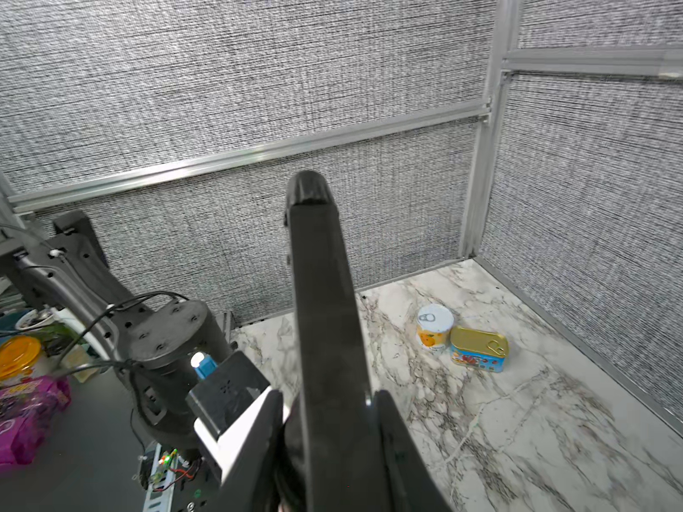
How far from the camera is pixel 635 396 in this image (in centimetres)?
51.8

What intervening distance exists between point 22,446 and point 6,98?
56.1 cm

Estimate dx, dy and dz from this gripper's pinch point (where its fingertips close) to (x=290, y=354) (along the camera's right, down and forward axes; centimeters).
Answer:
(-11.6, 16.2, 55.9)

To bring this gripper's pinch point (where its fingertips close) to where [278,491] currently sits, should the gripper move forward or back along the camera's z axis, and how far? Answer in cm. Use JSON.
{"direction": "back", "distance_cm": 2.2}

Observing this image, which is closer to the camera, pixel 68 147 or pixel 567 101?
pixel 68 147

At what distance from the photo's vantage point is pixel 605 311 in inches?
22.57

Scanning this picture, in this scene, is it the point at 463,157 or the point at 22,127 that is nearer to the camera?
the point at 22,127

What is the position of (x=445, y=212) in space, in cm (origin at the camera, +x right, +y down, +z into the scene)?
(28.4, -11.4, 80.5)

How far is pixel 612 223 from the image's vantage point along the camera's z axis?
52.7cm

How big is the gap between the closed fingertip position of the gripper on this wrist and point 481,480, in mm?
489

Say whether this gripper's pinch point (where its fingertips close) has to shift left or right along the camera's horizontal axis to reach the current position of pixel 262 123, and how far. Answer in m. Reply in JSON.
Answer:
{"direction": "left", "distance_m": 0.158}

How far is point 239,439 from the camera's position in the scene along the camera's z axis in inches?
5.07

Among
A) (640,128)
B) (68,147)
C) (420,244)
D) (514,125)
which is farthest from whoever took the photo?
(420,244)

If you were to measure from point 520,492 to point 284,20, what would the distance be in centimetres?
79.8

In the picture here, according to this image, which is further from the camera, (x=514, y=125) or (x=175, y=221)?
(x=514, y=125)

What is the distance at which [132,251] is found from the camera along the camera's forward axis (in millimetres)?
618

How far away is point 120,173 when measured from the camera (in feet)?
1.752

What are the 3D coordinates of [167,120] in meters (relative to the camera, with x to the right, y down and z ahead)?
(-0.329, -0.238, 0.519)

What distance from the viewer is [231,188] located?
24.06 inches

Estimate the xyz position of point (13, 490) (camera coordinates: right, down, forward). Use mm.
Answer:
(-563, 375, 473)

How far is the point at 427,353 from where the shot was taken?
0.623 metres

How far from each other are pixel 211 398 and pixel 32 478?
65.8 cm

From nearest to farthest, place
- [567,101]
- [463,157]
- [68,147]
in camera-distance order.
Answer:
[68,147] < [567,101] < [463,157]

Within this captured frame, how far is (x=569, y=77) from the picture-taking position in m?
0.533

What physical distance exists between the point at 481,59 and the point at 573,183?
0.308m

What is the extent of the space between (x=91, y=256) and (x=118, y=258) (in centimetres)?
37.5

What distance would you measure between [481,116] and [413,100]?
0.608ft
